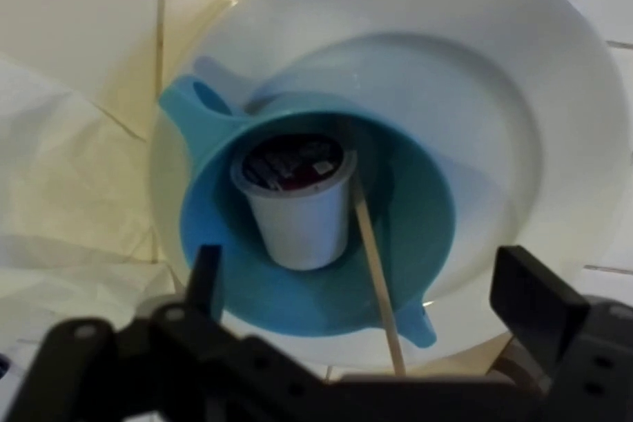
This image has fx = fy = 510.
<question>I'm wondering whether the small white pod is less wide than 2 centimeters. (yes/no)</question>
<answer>no</answer>
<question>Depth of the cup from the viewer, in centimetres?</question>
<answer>20.9 centimeters.</answer>
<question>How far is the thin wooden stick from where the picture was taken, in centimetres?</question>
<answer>The depth is 19.7 centimeters.</answer>
